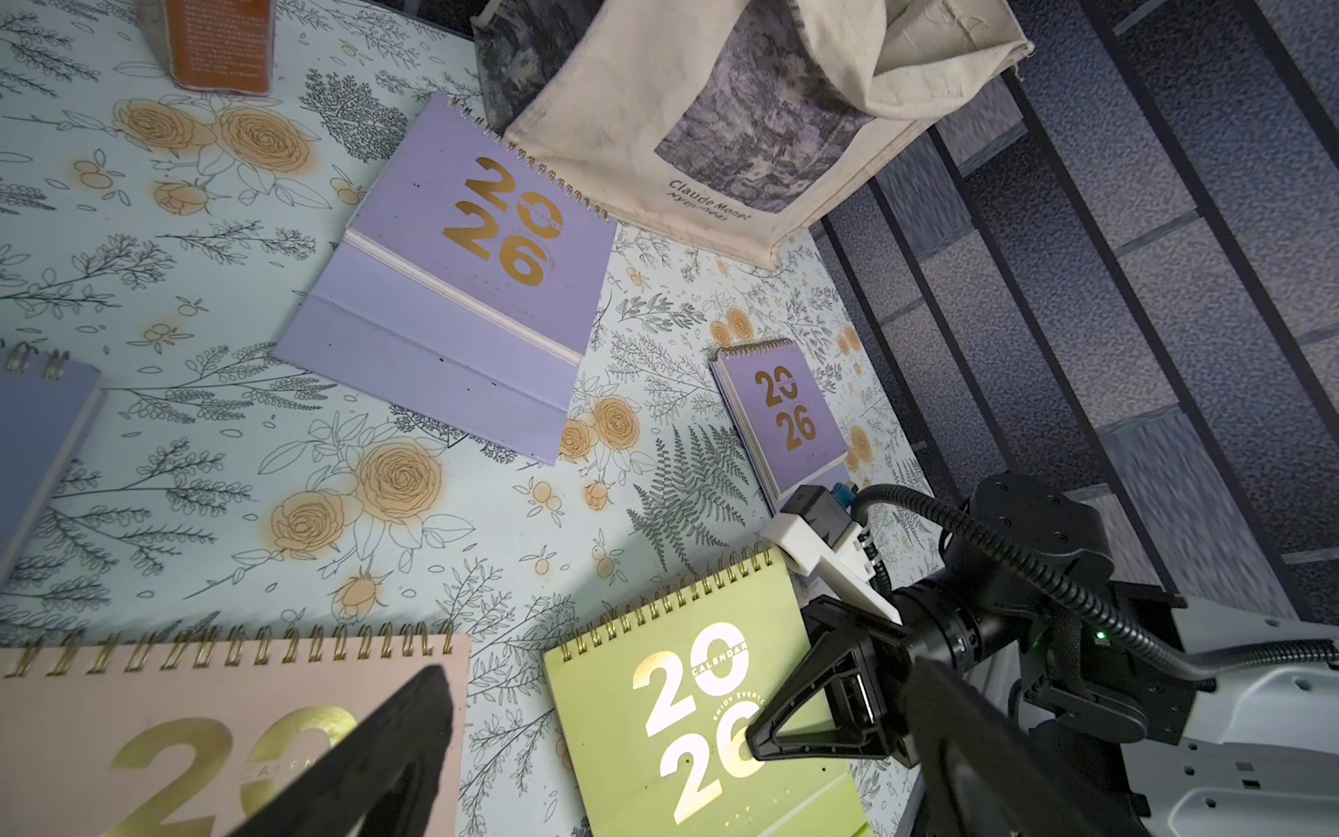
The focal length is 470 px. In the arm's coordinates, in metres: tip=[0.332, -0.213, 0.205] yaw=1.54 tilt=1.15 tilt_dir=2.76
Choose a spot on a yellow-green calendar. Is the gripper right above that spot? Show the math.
Yellow-green calendar: pixel (662, 681)
Going straight down, the gripper lands at: (429, 710)
Error right in the image ≈ 0.114 m
Error up in the image ≈ 0.015 m
Image right, in the arm's axes = (cos(yaw), sin(yaw)) = (cos(1.54), sin(1.54)) = (0.031, 1.000)
Image up, in the arm's axes = (-sin(yaw), cos(yaw)) = (-1.000, 0.031)
Move = error right × image right + error up × image up = 0.114 × (0.031, 1.000) + 0.015 × (-1.000, 0.031) = (-0.011, 0.114) m
Goal = tip + move = (0.332, -0.213) + (-0.011, 0.114) = (0.321, -0.099) m
Distance to move = √((-0.011)² + 0.114²) = 0.115 m
Lined up (within 0.02 m)? 0.115 ≥ 0.02, so no
